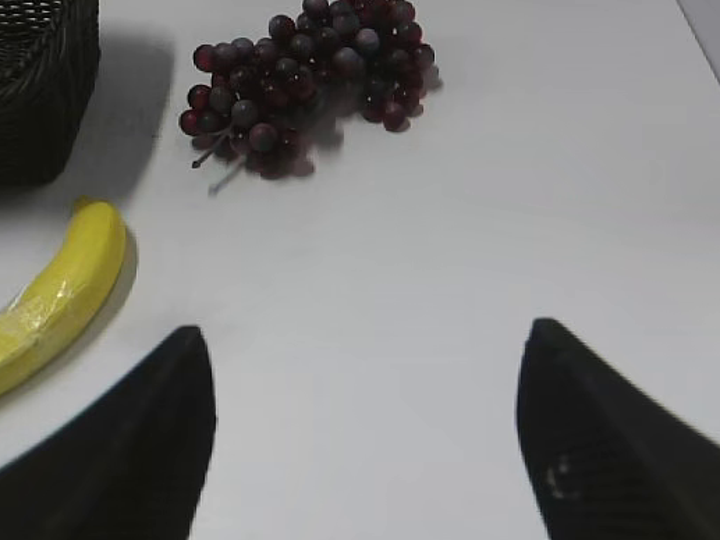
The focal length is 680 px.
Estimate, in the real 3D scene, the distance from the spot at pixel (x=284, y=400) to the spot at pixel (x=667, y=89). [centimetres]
35.8 cm
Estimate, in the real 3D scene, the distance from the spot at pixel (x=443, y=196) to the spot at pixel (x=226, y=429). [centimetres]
19.6 cm
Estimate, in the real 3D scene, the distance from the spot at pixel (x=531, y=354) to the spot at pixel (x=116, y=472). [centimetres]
6.6 cm
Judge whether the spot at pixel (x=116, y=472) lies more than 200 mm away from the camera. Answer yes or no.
no
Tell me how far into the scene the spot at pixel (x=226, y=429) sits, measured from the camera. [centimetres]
35.1 cm
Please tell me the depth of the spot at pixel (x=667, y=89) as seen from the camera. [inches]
19.4 in
